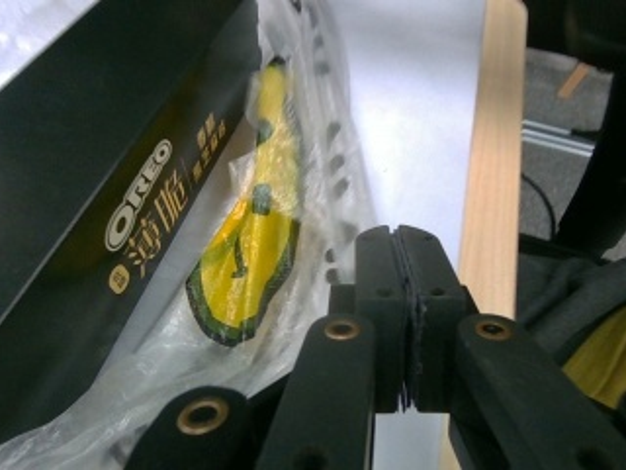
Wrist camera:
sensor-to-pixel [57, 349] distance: 12.8 centimeters
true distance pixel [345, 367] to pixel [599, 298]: 26.3 centimeters
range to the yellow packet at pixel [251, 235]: 15.7 centimeters
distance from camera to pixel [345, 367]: 6.3 centimeters
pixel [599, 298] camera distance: 25.5 centimeters
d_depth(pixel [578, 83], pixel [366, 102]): 107.2 centimeters
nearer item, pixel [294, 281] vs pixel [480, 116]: pixel [294, 281]
